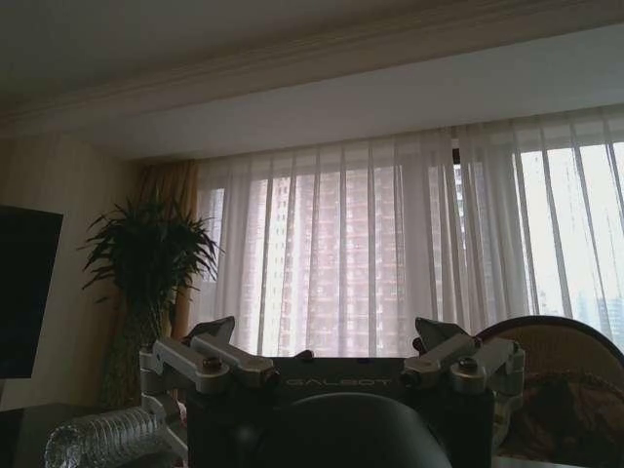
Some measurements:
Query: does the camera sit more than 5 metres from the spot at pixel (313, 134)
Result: No
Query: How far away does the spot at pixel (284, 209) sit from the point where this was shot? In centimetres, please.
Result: It's about 279.2 centimetres away.
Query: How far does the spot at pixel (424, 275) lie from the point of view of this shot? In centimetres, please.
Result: About 236.5 centimetres from the camera.
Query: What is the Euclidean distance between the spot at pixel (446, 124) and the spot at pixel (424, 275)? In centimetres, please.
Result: Close to 94.6 centimetres.
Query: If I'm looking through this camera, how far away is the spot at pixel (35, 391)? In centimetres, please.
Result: It's about 228.8 centimetres away.
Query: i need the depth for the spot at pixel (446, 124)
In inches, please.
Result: It's about 92.9 inches away.
